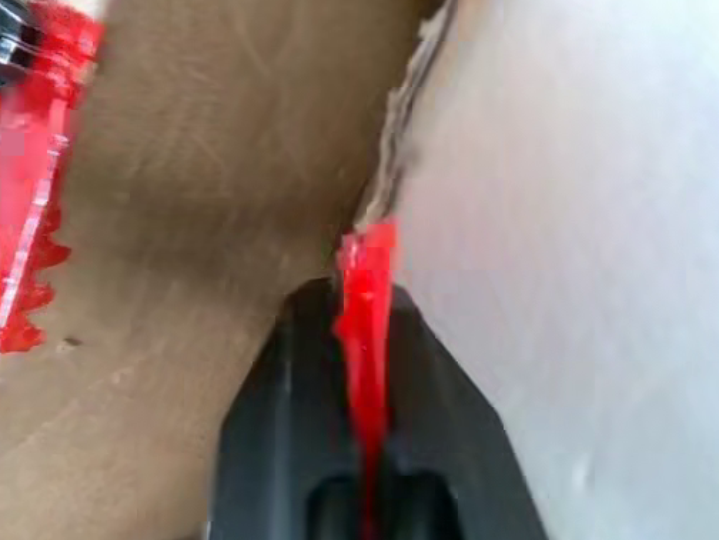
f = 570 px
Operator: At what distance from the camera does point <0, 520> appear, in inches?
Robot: About 3.6 in.
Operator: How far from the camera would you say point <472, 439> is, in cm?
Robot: About 6.3 cm.
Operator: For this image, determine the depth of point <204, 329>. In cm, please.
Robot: About 9.5 cm.
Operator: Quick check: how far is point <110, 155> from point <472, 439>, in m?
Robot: About 0.056 m.
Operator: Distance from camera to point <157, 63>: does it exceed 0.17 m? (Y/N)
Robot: N.
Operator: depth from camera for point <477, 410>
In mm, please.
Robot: About 66 mm.
